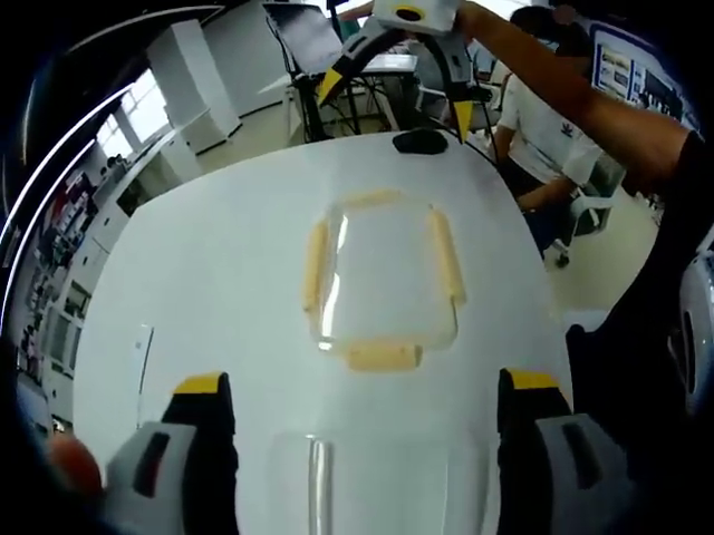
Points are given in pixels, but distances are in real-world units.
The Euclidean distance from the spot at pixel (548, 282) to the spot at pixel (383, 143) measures 14.8 inches.
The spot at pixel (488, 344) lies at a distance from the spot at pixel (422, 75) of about 65.7 inches.
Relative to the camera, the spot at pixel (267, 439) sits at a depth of 6.7 inches.
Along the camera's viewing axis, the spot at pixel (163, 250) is 14.7 inches out.
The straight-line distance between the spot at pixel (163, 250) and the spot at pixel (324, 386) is 18.1 inches.
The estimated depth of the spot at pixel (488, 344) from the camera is 7.5 inches.
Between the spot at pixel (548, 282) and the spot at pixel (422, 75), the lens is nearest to the spot at pixel (548, 282).
